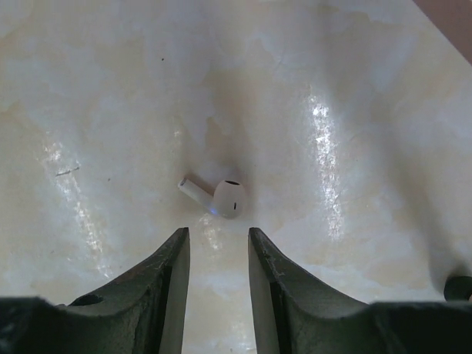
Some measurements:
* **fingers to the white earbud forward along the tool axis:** 0.5 inches
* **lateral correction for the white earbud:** right: 0.1 inches
